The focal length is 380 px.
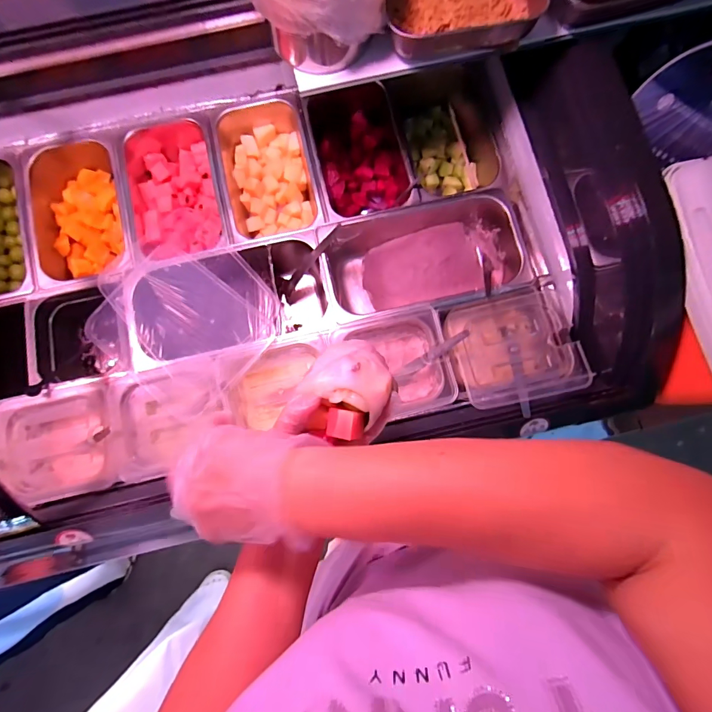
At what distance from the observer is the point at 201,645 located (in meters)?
0.322

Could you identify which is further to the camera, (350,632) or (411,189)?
(411,189)

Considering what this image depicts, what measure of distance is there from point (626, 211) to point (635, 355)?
0.624 feet

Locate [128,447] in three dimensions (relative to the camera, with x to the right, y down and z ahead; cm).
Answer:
(-34.6, 14.0, 58.0)

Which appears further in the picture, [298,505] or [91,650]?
[91,650]

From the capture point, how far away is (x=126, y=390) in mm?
586

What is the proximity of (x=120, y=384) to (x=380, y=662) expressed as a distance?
1.783 ft

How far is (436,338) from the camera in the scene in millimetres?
594

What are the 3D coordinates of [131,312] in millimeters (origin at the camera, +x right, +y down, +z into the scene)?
(-361, -70, 612)

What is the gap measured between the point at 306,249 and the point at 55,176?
1.622 feet

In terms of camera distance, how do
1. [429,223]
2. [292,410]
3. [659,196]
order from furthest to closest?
[429,223] → [659,196] → [292,410]

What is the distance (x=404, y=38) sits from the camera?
1.519 feet

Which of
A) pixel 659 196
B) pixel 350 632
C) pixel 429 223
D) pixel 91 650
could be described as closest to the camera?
pixel 350 632

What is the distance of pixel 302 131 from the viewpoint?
2.188 ft

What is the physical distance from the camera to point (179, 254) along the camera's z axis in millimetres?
634

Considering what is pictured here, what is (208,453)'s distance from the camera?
0.287 metres

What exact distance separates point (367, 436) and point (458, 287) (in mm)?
379

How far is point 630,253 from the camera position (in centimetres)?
48.0

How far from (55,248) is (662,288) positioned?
936 millimetres

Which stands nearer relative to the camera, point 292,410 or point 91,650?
point 292,410

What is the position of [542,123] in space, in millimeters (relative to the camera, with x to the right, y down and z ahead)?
(276, -345, 566)

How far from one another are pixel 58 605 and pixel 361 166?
1226 millimetres

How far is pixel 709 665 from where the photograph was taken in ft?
0.543
